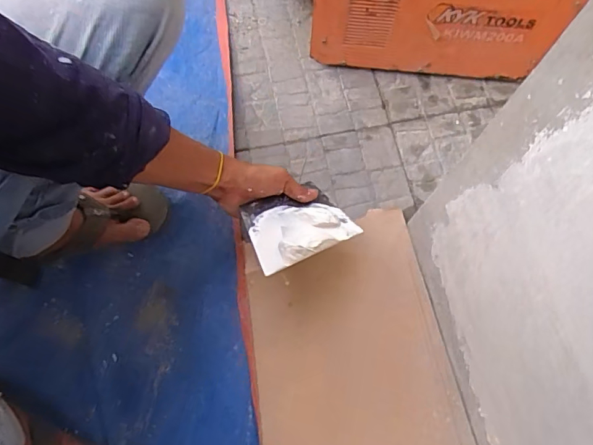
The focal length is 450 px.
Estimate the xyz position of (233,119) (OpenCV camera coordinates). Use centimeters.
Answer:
(-10.5, -17.0, 74.8)

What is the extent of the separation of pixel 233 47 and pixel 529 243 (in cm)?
59.3

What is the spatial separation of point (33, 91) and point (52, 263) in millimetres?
410

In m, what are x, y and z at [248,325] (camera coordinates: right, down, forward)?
(-0.066, 0.143, 0.628)

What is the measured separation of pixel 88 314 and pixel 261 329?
0.808 ft

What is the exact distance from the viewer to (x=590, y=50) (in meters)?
0.28

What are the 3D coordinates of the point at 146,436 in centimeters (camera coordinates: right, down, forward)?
(-19.4, 27.7, 58.7)

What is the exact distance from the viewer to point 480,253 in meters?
0.49

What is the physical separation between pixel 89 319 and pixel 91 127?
0.37m

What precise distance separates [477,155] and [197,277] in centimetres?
40.8

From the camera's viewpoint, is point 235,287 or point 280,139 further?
point 280,139

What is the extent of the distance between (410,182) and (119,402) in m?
0.53

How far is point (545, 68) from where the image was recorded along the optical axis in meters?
0.33

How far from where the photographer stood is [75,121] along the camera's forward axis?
348 millimetres

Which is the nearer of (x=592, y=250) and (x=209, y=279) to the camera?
(x=592, y=250)

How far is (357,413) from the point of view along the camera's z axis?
2.012 ft

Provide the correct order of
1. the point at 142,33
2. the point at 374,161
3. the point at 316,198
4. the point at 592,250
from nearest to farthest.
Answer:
the point at 592,250 → the point at 142,33 → the point at 316,198 → the point at 374,161

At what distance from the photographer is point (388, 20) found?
665 millimetres

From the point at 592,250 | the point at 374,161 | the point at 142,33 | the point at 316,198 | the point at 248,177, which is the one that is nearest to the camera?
the point at 592,250

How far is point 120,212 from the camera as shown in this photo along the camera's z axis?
0.66 meters

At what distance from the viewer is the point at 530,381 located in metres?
0.44

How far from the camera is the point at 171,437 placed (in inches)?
23.07

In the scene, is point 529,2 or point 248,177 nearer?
point 248,177
